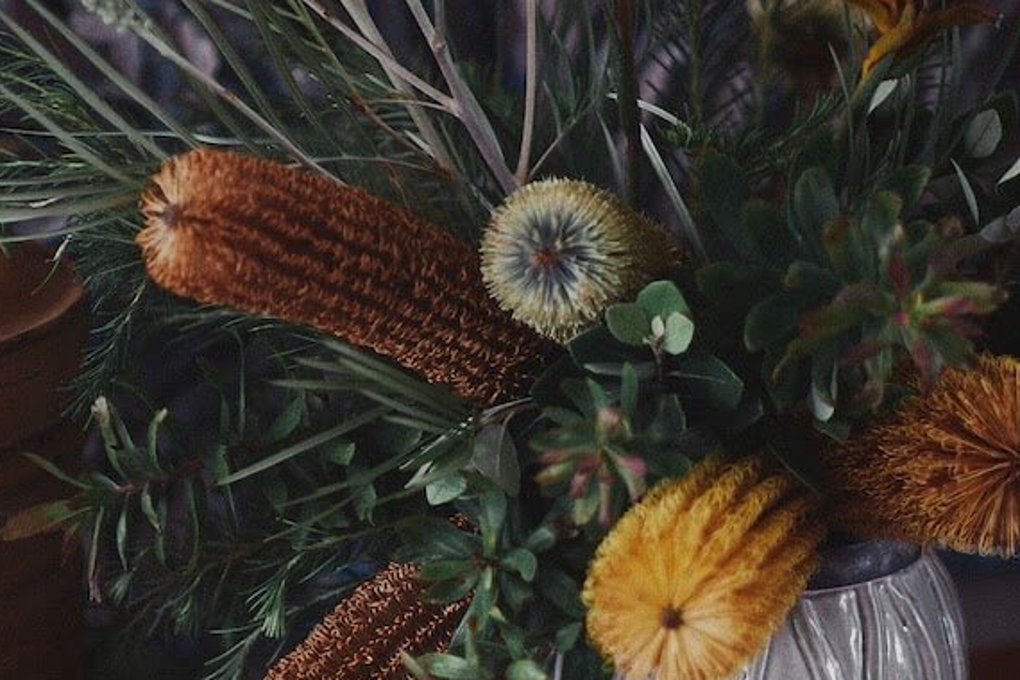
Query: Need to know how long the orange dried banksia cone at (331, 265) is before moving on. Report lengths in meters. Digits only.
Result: 0.143
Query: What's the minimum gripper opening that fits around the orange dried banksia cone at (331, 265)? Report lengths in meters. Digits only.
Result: 0.049
